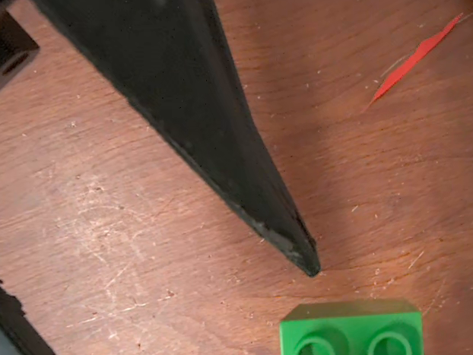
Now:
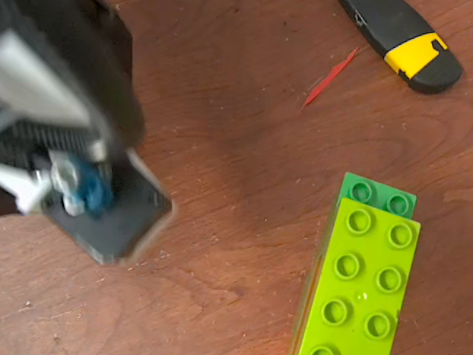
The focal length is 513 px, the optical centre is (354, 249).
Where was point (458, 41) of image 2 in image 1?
out of view
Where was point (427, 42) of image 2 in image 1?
out of view
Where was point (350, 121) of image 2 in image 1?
[439, 126]
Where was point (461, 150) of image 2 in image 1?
out of view
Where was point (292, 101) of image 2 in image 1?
[358, 92]
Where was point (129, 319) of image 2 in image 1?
out of view
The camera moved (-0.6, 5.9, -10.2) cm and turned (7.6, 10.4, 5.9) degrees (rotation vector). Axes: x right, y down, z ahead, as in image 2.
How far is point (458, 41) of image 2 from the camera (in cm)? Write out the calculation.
Match in image 1: out of view, so can't triangulate
Depth ~ 37.4 cm
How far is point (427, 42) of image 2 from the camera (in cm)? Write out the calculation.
Match in image 1: out of view, so can't triangulate
Depth ~ 35.3 cm
